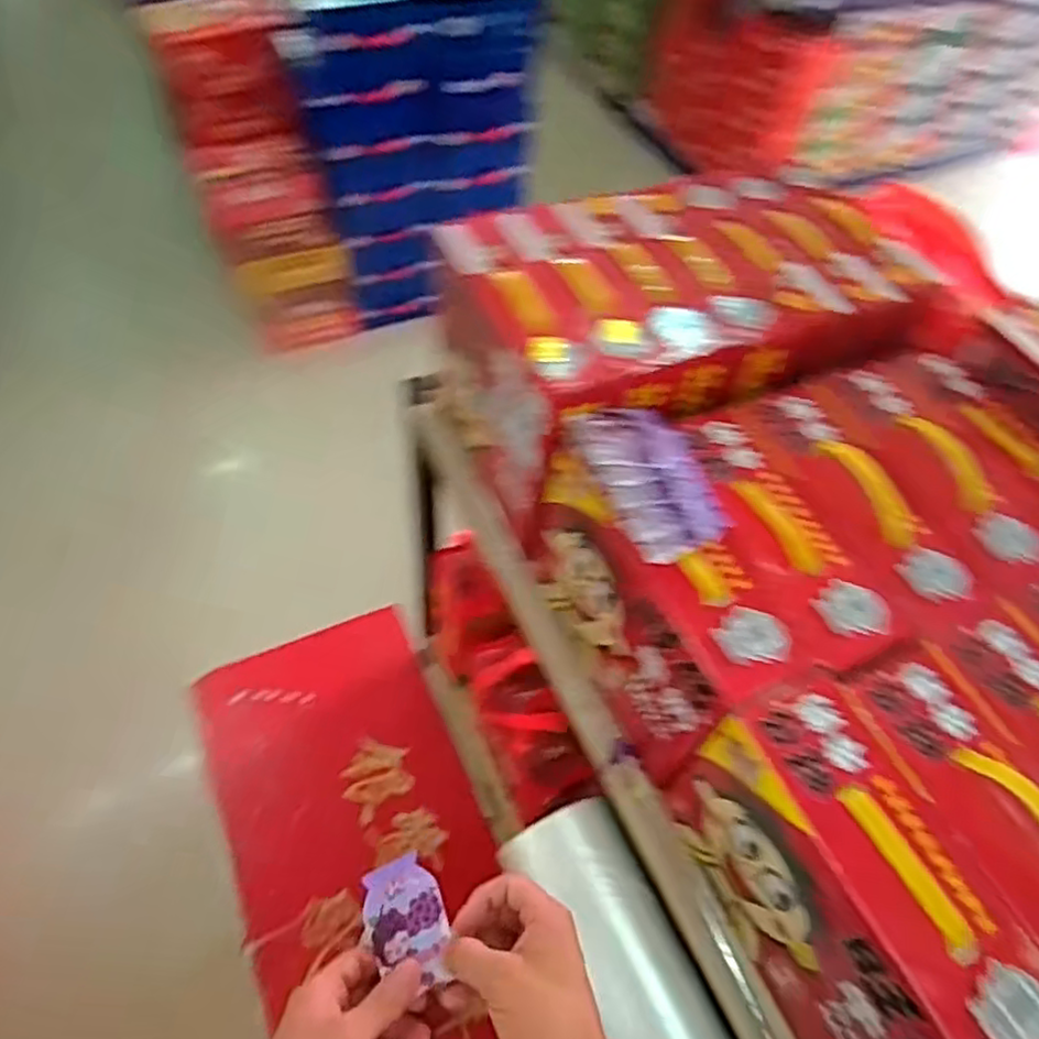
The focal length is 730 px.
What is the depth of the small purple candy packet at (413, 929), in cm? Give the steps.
Opposite edges: (419, 862), (423, 986)
Physical size ≈ 8.3 cm
Size in the image = √((423 - 419)² + (986 - 862)²) = 124 px
Depth = focal length · physical size / size in the image = 730 · 8.3 / 124 = 48.9 cm
